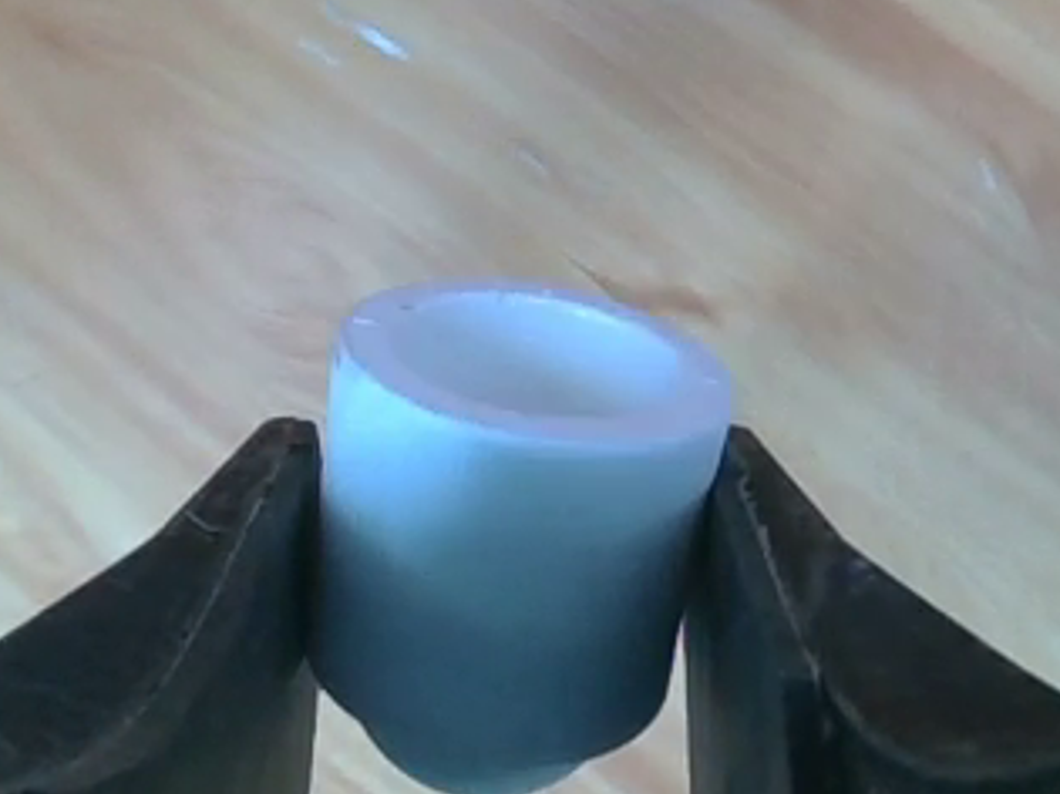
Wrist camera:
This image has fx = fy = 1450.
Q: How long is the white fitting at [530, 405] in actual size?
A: 43 millimetres
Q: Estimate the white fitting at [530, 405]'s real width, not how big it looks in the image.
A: 30 millimetres
